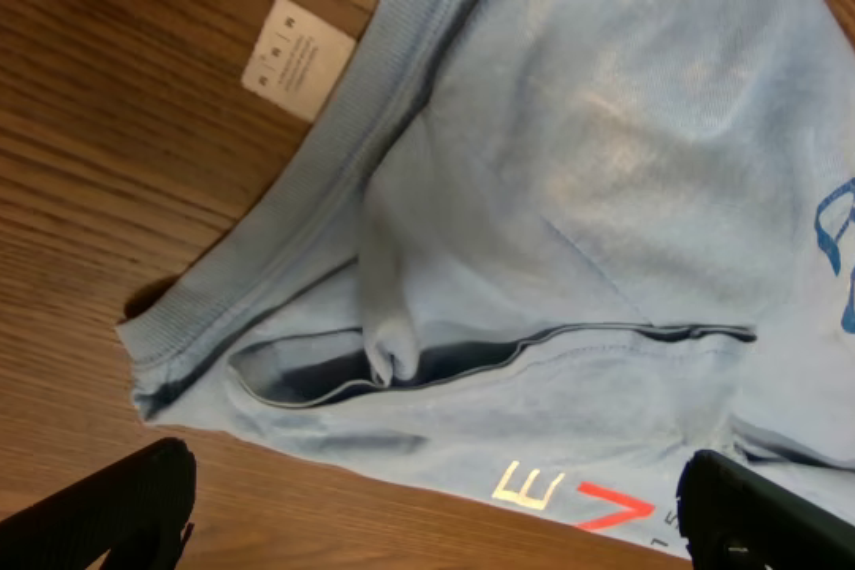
Q1. Does the hand's line of travel pass the fabric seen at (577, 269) at a distance of 2.6 centimetres or less?
A1. no

Q2. Euclidean distance, fingertips → the small white sewn-in label, in cm? Round it. Reply in plain English.
A2. The small white sewn-in label is 12 centimetres away.

Q3. offset fingertips→the lettering seen at (518, 497), gripper frame, all three axes
Measure in cm. Round it. Reply in plain English.
A3. 4 centimetres to the right, 14 centimetres down and 12 centimetres forward.

Q4. Please estimate how far the fabric lies ahead of the gripper tips along its pointing axis. Measure in cm. Round it. Reply in plain English.
A4. Estimated 10 centimetres.

